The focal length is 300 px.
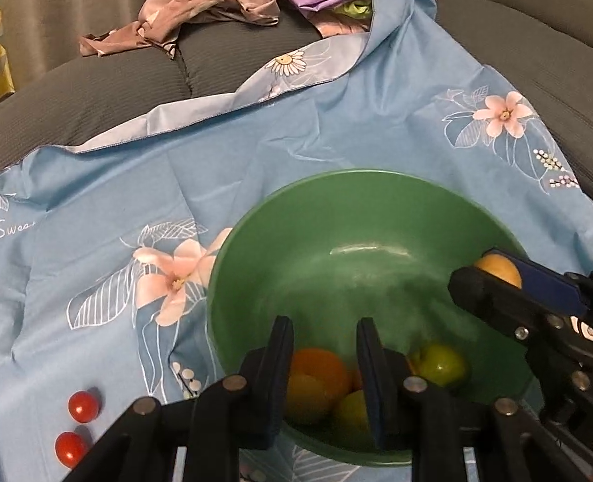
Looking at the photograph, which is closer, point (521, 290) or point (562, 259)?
point (521, 290)

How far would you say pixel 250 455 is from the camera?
138 millimetres

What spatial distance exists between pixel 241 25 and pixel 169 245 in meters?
0.436

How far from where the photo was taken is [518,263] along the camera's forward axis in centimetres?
11.0

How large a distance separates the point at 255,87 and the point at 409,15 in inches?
13.93

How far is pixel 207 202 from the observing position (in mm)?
330

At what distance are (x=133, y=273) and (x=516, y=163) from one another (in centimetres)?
54.2

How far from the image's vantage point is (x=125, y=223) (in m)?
0.321

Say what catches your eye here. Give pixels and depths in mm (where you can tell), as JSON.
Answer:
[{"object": "grey sofa", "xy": [573, 91]}, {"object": "green fruit", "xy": [443, 362], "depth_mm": 165}, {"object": "blue floral cloth", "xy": [130, 175], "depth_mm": 399}, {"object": "green bowl", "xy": [351, 244], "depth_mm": 260}]

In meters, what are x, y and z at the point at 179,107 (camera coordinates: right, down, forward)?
(-0.191, -0.212, 0.426)

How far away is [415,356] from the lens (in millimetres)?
186

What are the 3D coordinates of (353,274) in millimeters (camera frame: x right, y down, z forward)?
(48, 28, 250)

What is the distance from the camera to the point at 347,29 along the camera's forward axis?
0.507 metres

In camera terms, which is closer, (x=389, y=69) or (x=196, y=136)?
(x=196, y=136)

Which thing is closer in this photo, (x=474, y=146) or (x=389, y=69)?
(x=474, y=146)

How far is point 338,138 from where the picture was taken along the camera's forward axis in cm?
43.1

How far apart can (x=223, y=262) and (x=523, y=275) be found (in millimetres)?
162

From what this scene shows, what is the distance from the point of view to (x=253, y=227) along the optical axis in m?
0.204
